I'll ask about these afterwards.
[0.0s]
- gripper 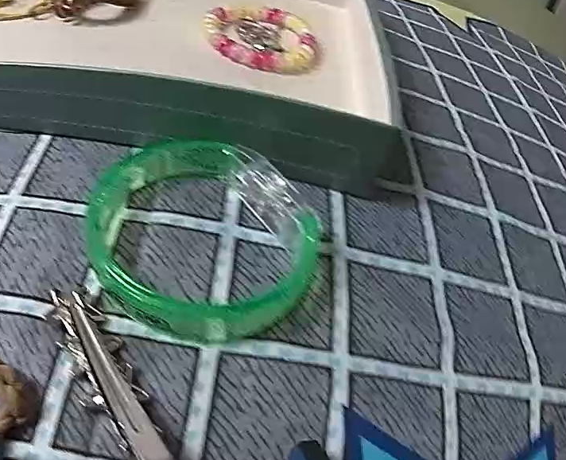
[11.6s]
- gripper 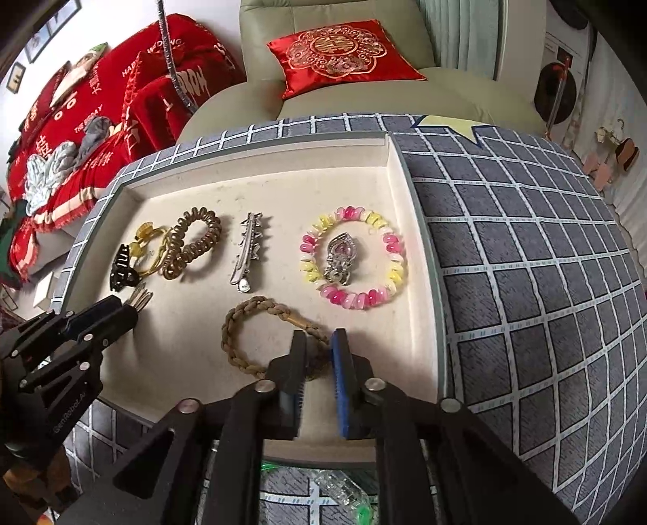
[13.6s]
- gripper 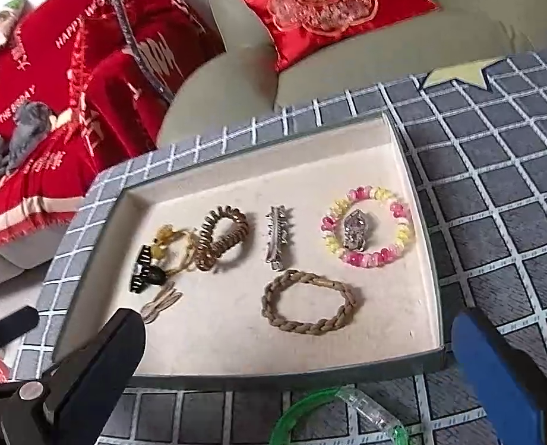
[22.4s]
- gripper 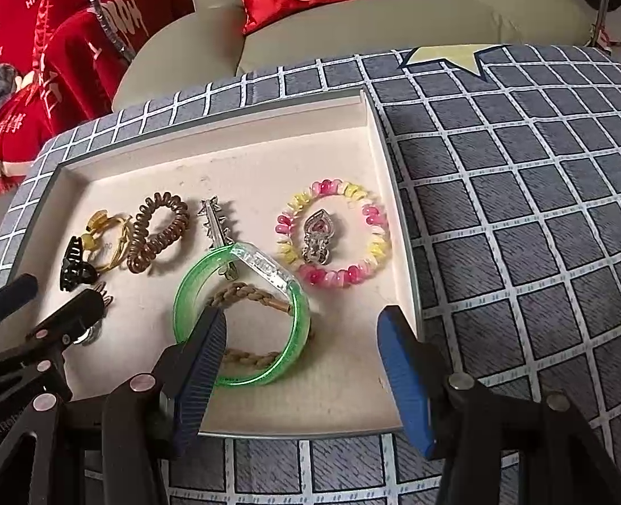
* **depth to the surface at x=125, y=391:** 71 mm
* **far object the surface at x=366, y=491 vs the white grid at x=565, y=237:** The white grid at x=565, y=237
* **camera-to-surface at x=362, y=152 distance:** 234 mm
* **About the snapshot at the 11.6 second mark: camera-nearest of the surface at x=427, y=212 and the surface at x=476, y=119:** The surface at x=427, y=212
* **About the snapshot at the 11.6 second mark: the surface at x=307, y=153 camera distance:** 186 mm
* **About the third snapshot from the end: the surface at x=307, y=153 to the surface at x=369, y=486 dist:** 231 mm
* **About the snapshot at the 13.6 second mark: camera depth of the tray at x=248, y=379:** 185 mm
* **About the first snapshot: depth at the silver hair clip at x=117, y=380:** 115 mm
